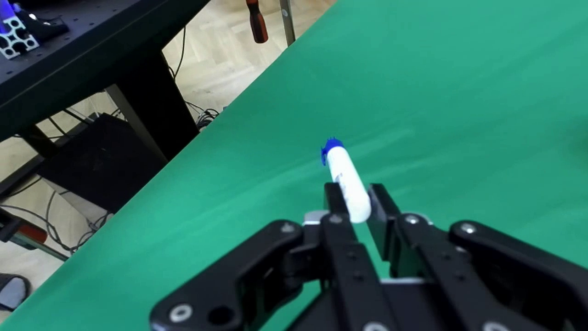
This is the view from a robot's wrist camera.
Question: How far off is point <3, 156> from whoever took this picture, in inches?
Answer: 67.3 in

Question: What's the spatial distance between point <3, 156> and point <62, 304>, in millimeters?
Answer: 1890 mm

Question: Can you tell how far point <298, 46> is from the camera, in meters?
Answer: 0.544 m

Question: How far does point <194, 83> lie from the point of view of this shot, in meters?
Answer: 1.887 m

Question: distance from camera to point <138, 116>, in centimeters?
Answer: 50.3 cm

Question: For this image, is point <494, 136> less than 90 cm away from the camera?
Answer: yes

